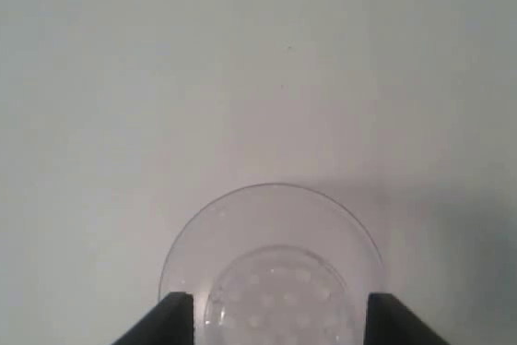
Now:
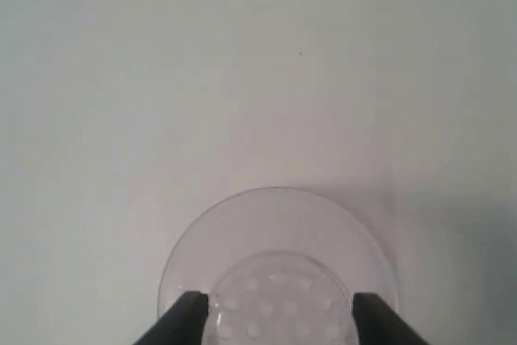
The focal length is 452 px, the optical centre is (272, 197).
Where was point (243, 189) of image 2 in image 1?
[240, 186]
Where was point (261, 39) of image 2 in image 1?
[254, 39]
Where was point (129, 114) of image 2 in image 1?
[128, 116]
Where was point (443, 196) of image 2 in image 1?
[433, 190]
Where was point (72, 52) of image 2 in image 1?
[70, 55]
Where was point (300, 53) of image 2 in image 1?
[293, 53]
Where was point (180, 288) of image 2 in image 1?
[182, 282]
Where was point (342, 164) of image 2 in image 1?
[335, 160]
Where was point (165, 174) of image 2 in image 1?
[164, 173]
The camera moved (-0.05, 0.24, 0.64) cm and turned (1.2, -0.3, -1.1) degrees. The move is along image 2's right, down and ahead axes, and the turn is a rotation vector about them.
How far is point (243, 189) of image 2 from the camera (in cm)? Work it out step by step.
Same point in image 1: (240, 186)
Lens distortion: small
Corrected for the turn = (240, 186) rotated by (-1.2, 0.3, 1.1) degrees = (243, 195)
Shift in y = 195 - 189 = 6 px, too small to triangulate
Depth ~ 18.6 cm
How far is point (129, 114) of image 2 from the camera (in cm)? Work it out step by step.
Same point in image 1: (128, 116)
Lens distortion: small
Corrected for the turn = (128, 116) rotated by (-1.2, 0.3, 1.1) degrees = (133, 123)
Shift in y = 123 - 114 = 9 px, too small to triangulate
Depth ~ 18.7 cm
